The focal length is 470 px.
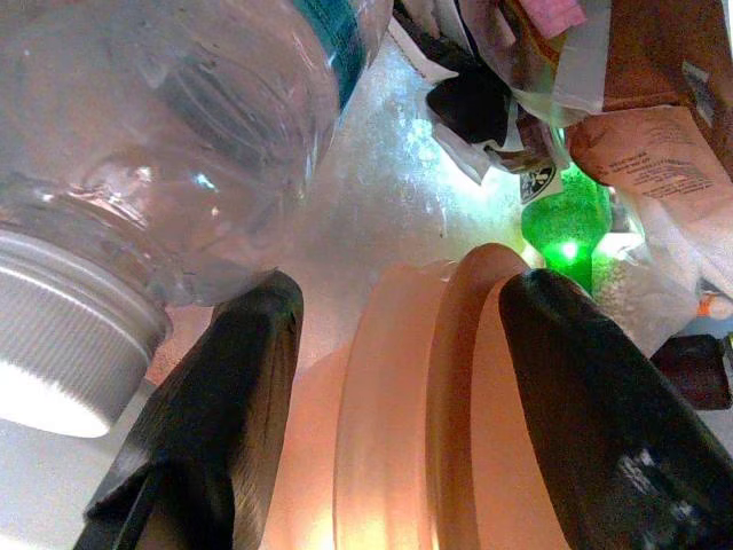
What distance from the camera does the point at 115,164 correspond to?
2.89 inches

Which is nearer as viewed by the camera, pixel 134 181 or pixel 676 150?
pixel 134 181

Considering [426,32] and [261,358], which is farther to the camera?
[426,32]

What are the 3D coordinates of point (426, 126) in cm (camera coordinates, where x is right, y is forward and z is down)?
(3.3, 29.4, -9.3)

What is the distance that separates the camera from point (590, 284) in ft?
1.208

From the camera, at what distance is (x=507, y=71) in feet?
0.880

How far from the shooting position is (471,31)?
0.253 meters

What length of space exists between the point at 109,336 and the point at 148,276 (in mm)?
12

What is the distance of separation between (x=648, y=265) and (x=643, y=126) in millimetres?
139

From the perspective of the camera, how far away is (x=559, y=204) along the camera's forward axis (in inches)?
14.25

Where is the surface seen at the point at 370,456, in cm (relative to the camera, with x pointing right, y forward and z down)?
(-0.1, 10.2, 4.0)

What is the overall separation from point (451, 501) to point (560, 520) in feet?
0.071

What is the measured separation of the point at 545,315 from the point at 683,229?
0.293 metres

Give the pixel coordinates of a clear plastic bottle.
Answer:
(172, 127)

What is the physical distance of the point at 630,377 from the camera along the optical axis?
6.4cm

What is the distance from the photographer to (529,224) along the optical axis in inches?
14.95

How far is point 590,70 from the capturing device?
0.841 ft

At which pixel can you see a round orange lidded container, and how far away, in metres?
(446, 401), 0.097 metres

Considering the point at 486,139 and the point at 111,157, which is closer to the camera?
the point at 111,157
